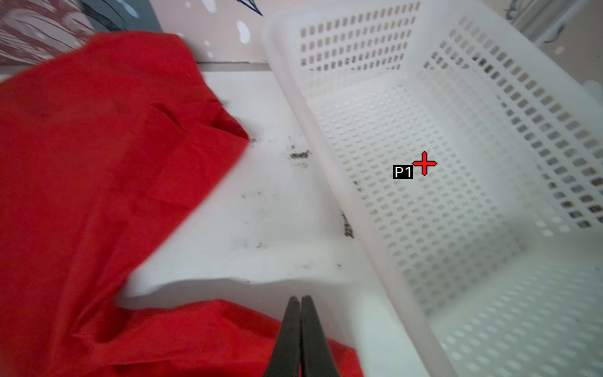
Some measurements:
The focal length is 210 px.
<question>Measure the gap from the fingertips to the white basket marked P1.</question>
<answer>0.257 m</answer>
